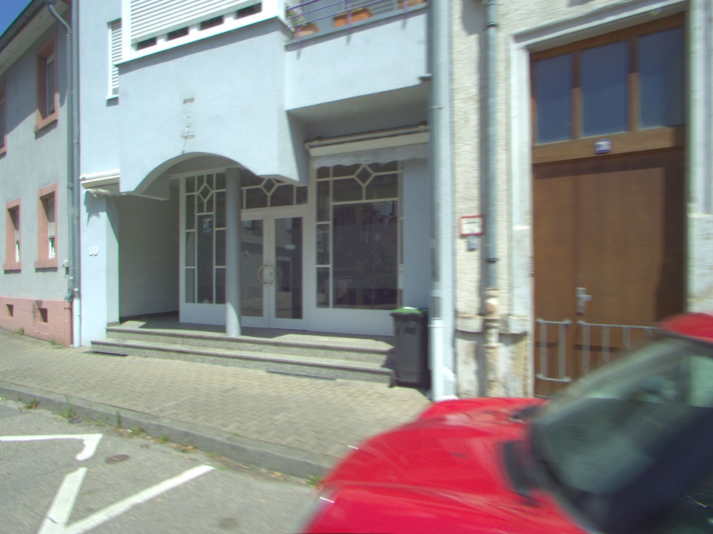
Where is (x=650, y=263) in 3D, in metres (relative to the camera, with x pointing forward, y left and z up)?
(4.15, -2.71, 0.03)

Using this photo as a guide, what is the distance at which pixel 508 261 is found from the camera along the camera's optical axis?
4.58 metres

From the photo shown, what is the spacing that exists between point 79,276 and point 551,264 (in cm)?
814

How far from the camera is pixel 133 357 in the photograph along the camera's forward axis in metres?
7.15

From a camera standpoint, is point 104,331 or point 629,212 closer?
point 629,212

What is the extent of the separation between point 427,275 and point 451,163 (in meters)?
1.42

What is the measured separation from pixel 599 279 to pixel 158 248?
8820 millimetres

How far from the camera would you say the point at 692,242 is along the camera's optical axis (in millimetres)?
3931

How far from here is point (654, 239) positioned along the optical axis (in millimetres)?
4154

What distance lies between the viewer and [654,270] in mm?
4137

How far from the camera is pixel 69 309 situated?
8247 millimetres

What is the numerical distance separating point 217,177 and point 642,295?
279 inches

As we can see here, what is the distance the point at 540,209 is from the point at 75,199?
26.5 ft

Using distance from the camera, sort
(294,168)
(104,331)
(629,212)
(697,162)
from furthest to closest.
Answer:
(104,331) → (294,168) → (629,212) → (697,162)

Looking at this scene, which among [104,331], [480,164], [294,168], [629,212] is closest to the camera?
[629,212]

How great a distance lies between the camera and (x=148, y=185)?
6.64 m

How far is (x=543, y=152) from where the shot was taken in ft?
15.0

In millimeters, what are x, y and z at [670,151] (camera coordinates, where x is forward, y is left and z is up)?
(4100, -2852, 1002)

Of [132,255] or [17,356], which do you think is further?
[132,255]

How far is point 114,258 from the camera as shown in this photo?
8.14 m

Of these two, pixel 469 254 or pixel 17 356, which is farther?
pixel 17 356

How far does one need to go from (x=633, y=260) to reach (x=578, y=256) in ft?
1.53

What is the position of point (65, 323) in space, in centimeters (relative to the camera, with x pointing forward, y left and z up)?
(832, 568, -105)
